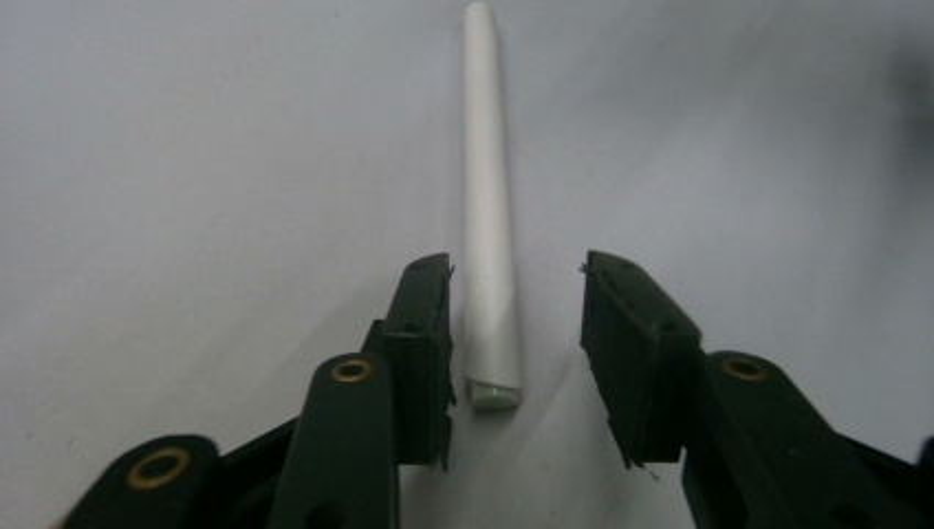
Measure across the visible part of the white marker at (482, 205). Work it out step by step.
Actual span: about 1.2 cm
Edges: (465, 206), (507, 204)
Span in the image = sqrt((507 - 465)^2 + (206 - 204)^2) = 42 px
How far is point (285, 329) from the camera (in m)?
0.119
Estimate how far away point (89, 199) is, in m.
0.138
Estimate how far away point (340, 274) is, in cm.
12.8
